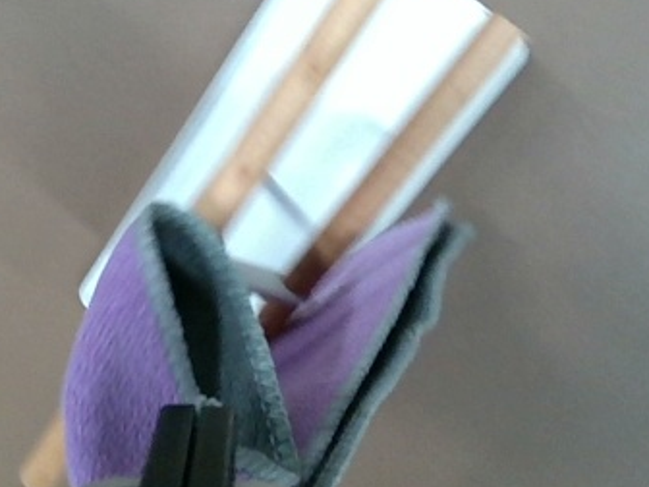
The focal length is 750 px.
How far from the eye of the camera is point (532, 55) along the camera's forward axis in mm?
340

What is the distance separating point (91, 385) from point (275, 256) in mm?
206

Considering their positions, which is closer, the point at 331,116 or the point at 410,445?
the point at 331,116

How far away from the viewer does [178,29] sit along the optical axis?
0.350 meters

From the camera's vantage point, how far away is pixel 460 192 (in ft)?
1.197

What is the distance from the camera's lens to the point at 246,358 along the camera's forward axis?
17.4 cm

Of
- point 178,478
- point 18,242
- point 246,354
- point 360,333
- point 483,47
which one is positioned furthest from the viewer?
point 18,242

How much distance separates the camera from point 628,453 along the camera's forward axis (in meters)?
0.403

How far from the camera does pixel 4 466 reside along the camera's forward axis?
45.3cm

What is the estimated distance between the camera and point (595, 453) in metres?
0.405

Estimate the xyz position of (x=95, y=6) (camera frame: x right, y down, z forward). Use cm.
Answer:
(-11.2, -11.6, 35.0)

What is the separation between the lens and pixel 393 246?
0.791ft

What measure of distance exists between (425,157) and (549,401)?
0.642 feet

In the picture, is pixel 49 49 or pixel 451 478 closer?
pixel 49 49

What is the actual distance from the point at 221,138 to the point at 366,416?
20.2 centimetres

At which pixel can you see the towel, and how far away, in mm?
(255, 370), 172 mm

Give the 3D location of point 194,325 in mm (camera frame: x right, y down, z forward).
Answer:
(-32, 20, 183)

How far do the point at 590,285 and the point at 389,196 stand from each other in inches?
6.22
